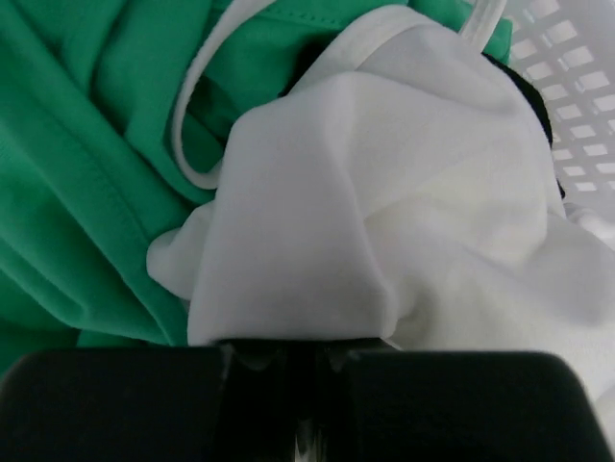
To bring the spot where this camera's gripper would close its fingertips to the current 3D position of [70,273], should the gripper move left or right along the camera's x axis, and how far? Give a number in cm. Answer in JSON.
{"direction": "left", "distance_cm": 8.1}

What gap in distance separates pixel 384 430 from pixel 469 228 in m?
0.100

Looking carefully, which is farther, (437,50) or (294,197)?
(437,50)

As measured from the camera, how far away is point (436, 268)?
10.7cm

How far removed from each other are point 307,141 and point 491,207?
0.065 m

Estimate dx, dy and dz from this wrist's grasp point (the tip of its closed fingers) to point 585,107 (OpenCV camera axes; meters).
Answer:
(0.168, -0.095, 0.075)

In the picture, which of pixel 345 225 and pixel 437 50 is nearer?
pixel 345 225

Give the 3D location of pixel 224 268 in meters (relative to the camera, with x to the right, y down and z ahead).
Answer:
(-0.021, 0.008, 0.094)

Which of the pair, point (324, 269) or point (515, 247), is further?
point (515, 247)

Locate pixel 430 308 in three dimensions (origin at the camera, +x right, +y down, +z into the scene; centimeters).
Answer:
(3.4, 2.0, 10.7)

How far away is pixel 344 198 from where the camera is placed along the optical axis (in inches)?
3.76

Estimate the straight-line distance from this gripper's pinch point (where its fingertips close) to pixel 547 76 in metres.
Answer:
0.189

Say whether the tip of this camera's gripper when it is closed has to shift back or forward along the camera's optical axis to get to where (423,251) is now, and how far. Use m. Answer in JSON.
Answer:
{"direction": "back", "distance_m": 0.042}

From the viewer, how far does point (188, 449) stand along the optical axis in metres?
0.029

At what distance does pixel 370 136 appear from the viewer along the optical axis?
10.8cm

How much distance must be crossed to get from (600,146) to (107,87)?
27.1 cm

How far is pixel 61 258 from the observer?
0.128 m

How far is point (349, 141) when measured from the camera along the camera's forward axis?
0.105 metres

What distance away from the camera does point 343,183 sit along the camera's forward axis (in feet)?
0.318

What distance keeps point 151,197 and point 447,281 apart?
0.099 metres

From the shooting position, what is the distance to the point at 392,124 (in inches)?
4.31

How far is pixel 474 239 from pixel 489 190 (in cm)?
1.7

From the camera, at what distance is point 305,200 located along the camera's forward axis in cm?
9.6

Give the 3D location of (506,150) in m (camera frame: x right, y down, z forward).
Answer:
(0.064, -0.028, 0.122)

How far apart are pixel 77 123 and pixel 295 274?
85 millimetres
